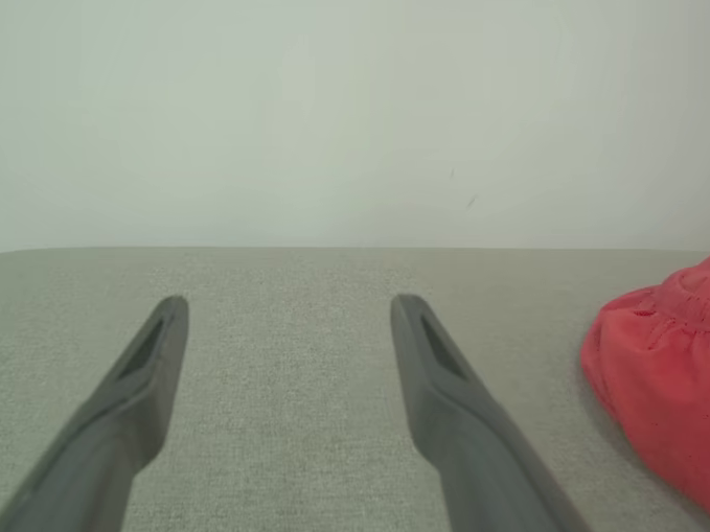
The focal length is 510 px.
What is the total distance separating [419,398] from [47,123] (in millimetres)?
626

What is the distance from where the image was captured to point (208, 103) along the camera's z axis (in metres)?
0.588

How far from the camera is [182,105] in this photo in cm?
58.2

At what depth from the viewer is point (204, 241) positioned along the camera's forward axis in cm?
65.0

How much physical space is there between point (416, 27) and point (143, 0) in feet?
0.988

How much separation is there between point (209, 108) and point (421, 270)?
32.1 centimetres

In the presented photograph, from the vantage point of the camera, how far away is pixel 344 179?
65.3 cm

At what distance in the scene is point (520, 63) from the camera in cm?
63.8

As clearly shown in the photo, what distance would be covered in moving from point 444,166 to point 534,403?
0.417 meters

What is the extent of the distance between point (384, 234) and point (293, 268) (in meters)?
0.261

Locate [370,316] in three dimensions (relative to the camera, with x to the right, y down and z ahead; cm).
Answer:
(1.2, 3.7, 37.9)

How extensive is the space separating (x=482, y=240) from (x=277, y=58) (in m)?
0.355

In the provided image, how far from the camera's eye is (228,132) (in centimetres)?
60.4

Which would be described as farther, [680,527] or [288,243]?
[288,243]

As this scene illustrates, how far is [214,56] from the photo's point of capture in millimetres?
571

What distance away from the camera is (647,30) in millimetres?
652

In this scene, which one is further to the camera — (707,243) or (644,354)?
(707,243)

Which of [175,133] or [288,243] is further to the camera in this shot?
[288,243]

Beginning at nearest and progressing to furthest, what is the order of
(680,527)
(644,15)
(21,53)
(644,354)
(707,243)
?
1. (680,527)
2. (644,354)
3. (21,53)
4. (644,15)
5. (707,243)

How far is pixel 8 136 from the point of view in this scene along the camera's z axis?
558mm

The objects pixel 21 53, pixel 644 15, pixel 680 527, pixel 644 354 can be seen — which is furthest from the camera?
pixel 644 15

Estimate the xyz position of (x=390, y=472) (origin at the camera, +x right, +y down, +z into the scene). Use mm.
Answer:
(18, 103, 252)

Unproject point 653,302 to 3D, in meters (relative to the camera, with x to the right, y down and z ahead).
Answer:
(0.190, 0.024, 0.350)
